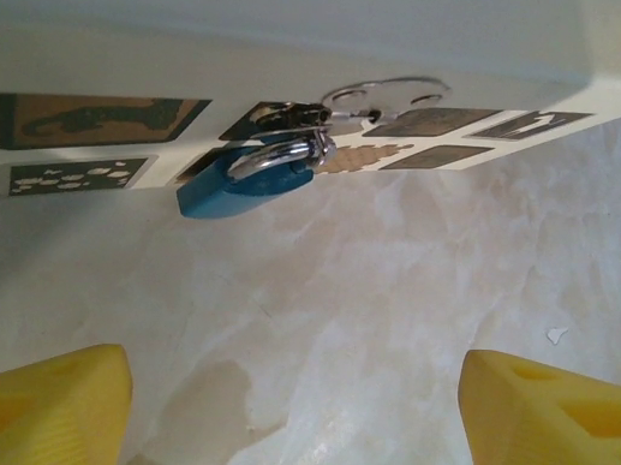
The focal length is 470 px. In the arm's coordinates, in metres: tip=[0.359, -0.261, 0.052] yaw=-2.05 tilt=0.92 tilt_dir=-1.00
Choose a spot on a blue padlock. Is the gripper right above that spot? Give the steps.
Blue padlock: pixel (237, 190)
Spot straight below the gripper: (219, 366)
Offset right in the picture ≈ -0.014 m (measured parallel to the ground, though from here the point appears right of the landing spot)
Offset up in the picture ≈ 0.036 m
Picture right, in the arm's axes = (cos(yaw), sin(yaw)) = (cos(-2.05), sin(-2.05)) = (-0.461, -0.887)
Picture up, in the arm's axes = (-sin(yaw), cos(yaw)) = (0.887, -0.461)
Move = offset right * picture right + offset up * picture up = -0.014 * (-0.461, -0.887) + 0.036 * (0.887, -0.461) = (0.038, -0.004) m
Goal = tip + move = (0.359, -0.261) + (0.038, -0.004) = (0.397, -0.265) m
Length of the move = sqrt(0.038^2 + (-0.004)^2) = 0.038 m
Lined up (within 0.02 m)? 0.038 >= 0.02, so no
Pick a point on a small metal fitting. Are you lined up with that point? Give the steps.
Small metal fitting: pixel (345, 117)
Spot straight below the gripper: (219, 366)
Offset right in the picture ≈ -0.004 m
Offset up in the picture ≈ 0.045 m
Picture right, in the arm's axes = (cos(yaw), sin(yaw)) = (cos(-2.05), sin(-2.05)) = (-0.461, -0.887)
Picture up, in the arm's axes = (-sin(yaw), cos(yaw)) = (0.887, -0.461)
Move = offset right * picture right + offset up * picture up = -0.004 * (-0.461, -0.887) + 0.045 * (0.887, -0.461) = (0.042, -0.017) m
Goal = tip + move = (0.359, -0.261) + (0.042, -0.017) = (0.401, -0.278) m
Length of the move = sqrt(0.042^2 + (-0.017)^2) = 0.045 m
Lined up (within 0.02 m)? 0.045 >= 0.02, so no
